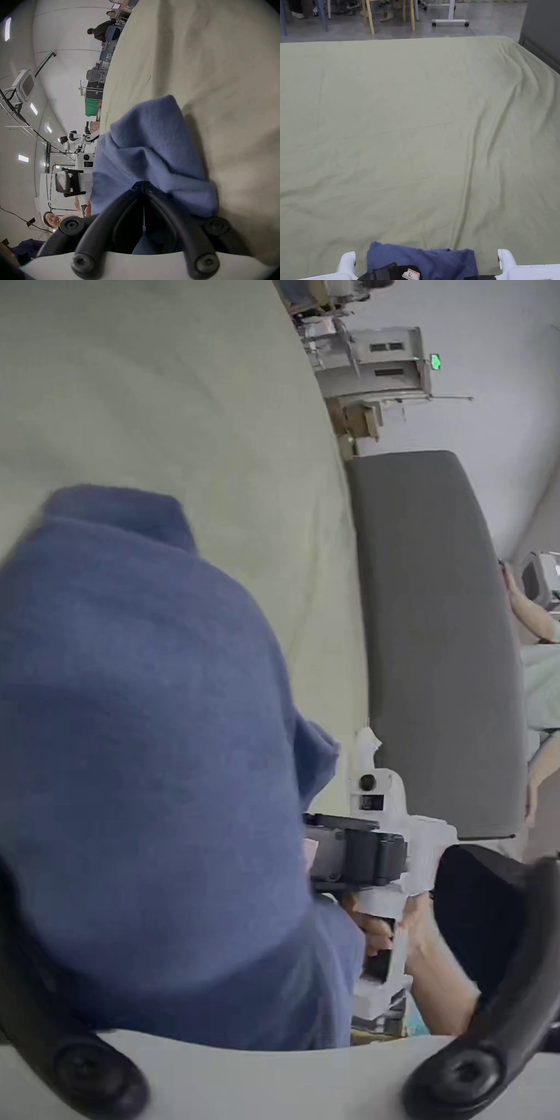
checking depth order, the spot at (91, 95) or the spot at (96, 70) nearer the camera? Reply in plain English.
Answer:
That's the spot at (96, 70).
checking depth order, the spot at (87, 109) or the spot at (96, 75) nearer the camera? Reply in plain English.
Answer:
That's the spot at (96, 75).
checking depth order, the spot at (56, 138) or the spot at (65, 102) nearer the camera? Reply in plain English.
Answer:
That's the spot at (65, 102).
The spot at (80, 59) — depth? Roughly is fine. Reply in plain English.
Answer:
The spot at (80, 59) sits about 14 feet away.
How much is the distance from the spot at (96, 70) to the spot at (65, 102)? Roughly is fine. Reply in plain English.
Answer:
About 22 feet.
